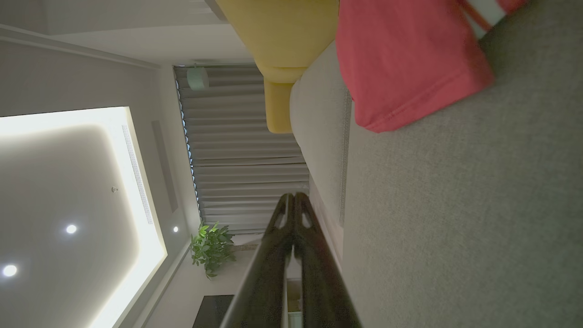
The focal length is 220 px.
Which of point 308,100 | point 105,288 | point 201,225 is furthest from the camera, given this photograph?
point 201,225

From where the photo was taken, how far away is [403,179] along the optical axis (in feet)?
0.662

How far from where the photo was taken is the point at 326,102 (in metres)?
0.621

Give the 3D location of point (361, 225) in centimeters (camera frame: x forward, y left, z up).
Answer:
(30.7, -9.6, -6.0)

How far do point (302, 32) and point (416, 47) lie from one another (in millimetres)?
630

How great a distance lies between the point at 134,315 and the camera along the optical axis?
104.84 inches

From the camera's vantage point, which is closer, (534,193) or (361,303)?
(534,193)

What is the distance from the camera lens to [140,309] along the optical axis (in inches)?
109.01

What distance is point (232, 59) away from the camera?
2.874 m

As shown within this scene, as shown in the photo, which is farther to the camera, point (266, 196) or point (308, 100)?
point (266, 196)

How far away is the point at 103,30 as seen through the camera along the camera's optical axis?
1.483 meters

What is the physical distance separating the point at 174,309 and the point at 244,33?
3.248 metres

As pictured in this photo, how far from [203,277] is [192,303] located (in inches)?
17.33

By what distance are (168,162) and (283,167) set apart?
1.881 meters

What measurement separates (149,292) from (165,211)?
116.6cm

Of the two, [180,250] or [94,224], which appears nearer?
[94,224]

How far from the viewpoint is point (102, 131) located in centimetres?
244.3

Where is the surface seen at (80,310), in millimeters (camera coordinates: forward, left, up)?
(2084, 2071, -1253)

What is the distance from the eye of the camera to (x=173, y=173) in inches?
148.55

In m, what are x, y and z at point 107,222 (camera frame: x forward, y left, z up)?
(2.518, 2.119, -0.459)

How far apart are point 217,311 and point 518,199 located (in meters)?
3.168

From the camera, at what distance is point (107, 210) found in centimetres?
252.5

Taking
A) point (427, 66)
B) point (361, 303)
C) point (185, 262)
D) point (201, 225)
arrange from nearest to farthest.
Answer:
point (427, 66)
point (361, 303)
point (185, 262)
point (201, 225)
